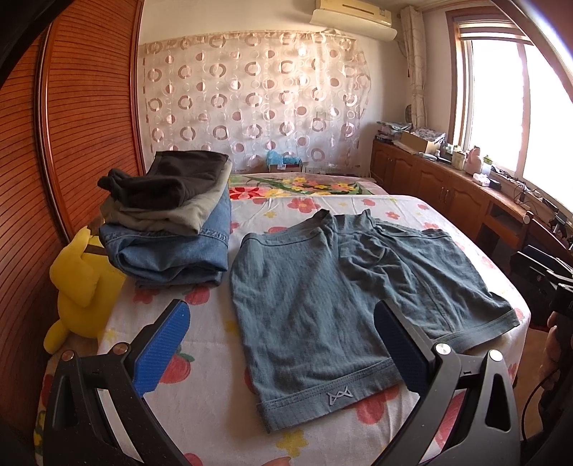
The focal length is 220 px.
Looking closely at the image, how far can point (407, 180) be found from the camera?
1.61 meters

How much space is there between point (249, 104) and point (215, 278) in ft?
6.24

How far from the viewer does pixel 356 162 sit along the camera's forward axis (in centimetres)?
207.1

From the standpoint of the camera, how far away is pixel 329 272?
281 mm

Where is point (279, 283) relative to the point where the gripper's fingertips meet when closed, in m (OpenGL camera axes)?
(-0.001, -0.014, -0.139)

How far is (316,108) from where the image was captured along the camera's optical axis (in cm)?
175.3

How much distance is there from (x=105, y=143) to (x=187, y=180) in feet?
2.79

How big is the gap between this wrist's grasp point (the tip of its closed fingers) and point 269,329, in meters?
0.10

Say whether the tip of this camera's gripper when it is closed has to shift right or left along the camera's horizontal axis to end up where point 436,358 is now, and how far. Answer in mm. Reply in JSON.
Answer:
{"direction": "right", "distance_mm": 56}

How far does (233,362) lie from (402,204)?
50.4cm

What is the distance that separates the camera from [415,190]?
1.53m

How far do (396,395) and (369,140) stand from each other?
230.4 cm

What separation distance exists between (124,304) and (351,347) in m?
0.27

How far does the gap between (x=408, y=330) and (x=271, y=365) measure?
142mm

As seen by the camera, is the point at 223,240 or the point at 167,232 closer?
the point at 167,232

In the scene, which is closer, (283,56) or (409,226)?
(409,226)

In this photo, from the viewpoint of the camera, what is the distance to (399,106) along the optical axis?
1762 mm

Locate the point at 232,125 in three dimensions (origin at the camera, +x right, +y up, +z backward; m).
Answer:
(-0.430, 1.041, -1.752)

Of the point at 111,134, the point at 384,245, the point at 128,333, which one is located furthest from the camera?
the point at 111,134

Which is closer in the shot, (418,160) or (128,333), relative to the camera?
(128,333)

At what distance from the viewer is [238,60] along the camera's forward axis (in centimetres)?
141.5

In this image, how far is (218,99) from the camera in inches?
62.84

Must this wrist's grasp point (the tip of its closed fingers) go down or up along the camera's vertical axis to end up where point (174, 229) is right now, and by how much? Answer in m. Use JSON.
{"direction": "up", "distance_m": 0.048}

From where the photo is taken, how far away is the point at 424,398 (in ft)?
0.14

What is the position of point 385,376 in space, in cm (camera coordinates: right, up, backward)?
(9.4, -12.0, -15.9)

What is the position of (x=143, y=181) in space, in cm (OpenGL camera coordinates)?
(-15.3, 6.8, -20.8)

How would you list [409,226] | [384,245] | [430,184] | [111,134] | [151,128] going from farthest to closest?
[151,128] → [430,184] → [111,134] → [409,226] → [384,245]
